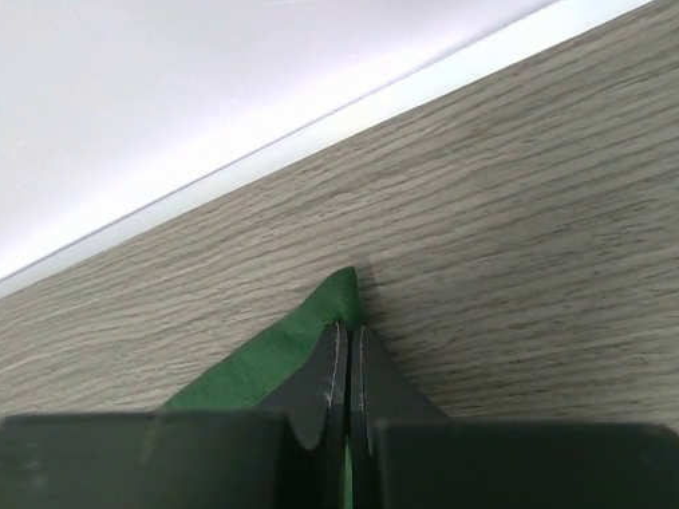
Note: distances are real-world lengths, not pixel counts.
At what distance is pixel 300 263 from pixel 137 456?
13.4 cm

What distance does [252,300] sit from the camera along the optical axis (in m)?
0.179

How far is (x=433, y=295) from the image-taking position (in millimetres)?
140

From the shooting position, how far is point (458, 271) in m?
0.136

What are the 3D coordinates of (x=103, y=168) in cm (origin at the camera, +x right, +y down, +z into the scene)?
(-9.3, -3.4, 21.1)

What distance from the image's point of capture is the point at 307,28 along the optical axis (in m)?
0.144

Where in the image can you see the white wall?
(133, 64)

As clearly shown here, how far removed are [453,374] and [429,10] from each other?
0.312ft

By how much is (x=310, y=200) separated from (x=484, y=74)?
6.3 centimetres

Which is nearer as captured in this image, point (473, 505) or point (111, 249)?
point (473, 505)

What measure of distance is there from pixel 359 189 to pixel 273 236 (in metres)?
0.036

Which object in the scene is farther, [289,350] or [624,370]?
[289,350]

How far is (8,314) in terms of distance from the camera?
0.942ft

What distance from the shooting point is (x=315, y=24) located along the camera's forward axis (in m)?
0.143

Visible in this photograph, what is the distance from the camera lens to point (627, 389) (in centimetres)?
11.1

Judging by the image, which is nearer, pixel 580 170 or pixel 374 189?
pixel 580 170

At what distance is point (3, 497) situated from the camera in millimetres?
32

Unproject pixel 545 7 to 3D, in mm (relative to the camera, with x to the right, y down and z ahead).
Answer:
(51, -61, 130)
